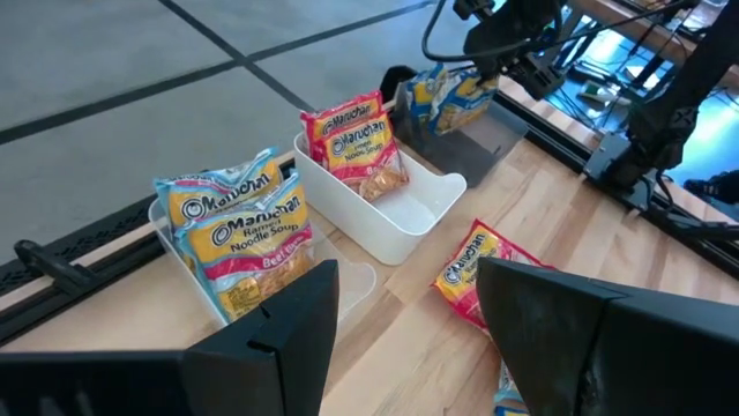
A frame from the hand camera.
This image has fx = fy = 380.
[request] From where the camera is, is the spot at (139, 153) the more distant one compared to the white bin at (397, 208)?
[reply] yes
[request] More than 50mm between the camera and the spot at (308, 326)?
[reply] yes
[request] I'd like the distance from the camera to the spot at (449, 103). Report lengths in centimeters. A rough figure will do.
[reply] 56cm
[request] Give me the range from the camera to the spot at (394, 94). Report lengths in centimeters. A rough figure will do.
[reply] 72cm
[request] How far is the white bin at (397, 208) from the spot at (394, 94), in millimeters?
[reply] 297mm
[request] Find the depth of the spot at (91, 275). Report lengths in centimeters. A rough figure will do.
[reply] 35cm
